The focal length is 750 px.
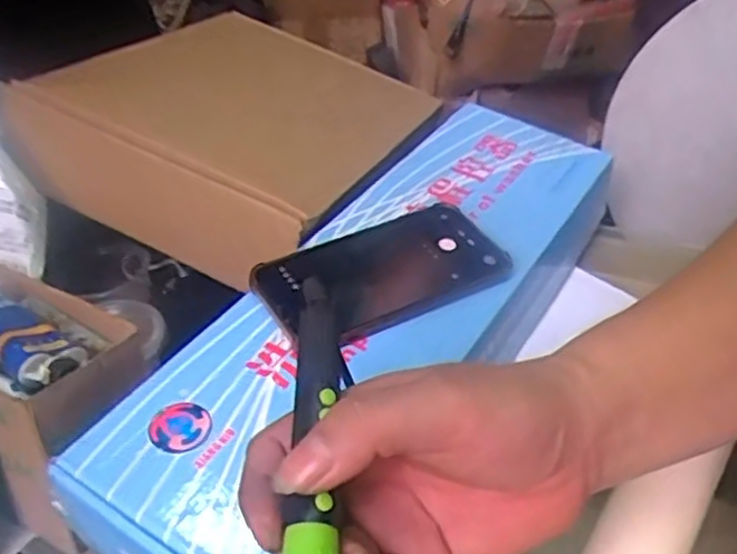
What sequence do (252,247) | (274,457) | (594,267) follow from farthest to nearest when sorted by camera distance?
(594,267), (252,247), (274,457)

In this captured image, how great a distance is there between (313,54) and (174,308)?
37.9 cm

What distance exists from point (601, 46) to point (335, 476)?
48.34 inches

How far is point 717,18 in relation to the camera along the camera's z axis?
2.109 ft

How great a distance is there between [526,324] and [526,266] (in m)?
0.05

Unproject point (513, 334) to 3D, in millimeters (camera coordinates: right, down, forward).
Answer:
(103, 41, 535)

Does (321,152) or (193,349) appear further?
(321,152)

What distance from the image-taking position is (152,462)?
38.9cm

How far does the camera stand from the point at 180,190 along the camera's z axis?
56.2cm

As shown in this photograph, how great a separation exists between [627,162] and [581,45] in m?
0.60

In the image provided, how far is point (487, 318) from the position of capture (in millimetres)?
492

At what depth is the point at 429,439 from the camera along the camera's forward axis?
0.26 meters

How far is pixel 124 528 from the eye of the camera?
36.8 cm

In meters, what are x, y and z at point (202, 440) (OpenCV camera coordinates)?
(-0.089, 0.087, 0.401)

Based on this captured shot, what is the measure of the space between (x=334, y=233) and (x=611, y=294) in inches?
9.38

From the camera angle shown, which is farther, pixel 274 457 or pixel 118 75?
pixel 118 75

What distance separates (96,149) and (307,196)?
1.657 ft

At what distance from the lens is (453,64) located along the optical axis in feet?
4.07

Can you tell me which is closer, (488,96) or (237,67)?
(237,67)

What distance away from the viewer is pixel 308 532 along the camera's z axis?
0.826 feet

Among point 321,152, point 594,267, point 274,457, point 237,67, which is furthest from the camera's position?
point 321,152

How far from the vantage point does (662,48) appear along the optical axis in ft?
2.23

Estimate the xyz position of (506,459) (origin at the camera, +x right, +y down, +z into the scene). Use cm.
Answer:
(5.0, 6.6, 27.0)
